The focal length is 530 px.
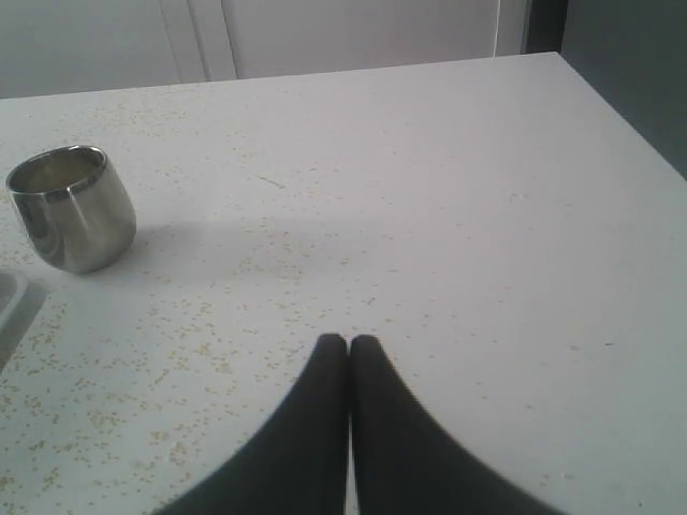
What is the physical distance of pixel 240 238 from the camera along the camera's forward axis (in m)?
0.44

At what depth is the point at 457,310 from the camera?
0.36 meters

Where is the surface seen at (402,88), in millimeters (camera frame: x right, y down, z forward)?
(74, -181, 654)

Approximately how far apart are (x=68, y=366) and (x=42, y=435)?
50 mm

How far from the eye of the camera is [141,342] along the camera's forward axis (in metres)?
0.36

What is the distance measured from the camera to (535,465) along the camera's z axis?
0.903 ft

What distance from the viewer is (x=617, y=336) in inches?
13.35

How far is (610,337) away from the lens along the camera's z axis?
1.111ft

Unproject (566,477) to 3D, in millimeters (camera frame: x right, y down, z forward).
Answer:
(113, 123, 270)

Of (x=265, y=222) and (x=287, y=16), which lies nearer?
(x=265, y=222)

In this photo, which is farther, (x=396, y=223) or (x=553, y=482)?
(x=396, y=223)

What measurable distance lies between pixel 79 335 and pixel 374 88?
0.44 metres

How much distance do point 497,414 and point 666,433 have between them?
8.7 centimetres

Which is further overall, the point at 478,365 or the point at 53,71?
the point at 53,71

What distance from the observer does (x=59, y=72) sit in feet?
3.70

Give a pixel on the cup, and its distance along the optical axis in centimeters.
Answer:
[73, 207], 36.1 centimeters

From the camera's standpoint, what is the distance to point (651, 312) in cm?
35.3

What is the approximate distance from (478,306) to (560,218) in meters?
0.13
